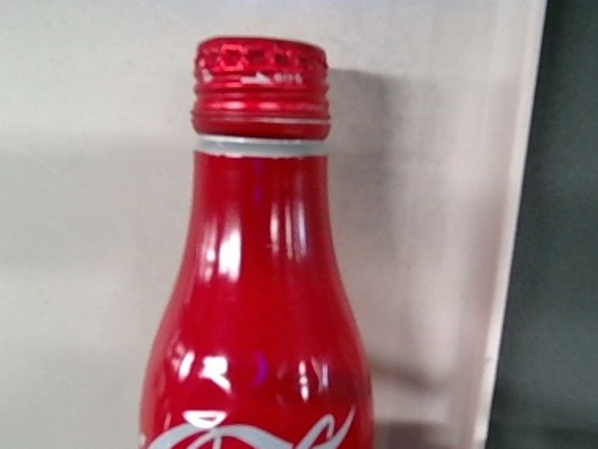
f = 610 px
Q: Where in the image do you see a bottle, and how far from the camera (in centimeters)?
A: (x=260, y=348), 11.7 centimetres
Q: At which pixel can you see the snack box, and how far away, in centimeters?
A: There isn't a snack box in this view.
